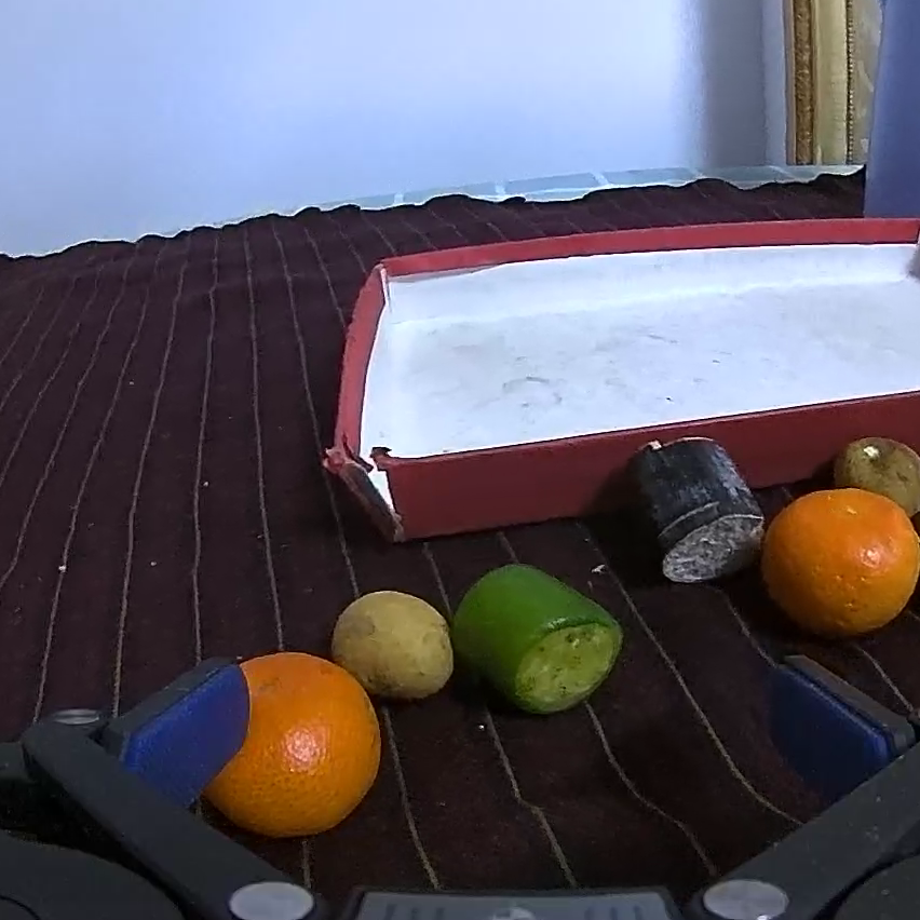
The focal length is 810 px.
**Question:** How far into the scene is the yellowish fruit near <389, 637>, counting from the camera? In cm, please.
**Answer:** 18.5

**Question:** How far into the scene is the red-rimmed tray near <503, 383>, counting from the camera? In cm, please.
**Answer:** 33.6

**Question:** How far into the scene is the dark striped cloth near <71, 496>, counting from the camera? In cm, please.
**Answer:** 28.8

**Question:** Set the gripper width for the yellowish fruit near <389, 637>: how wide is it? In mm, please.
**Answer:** 29

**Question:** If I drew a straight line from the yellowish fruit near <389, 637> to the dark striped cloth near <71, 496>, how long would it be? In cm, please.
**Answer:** 18.0

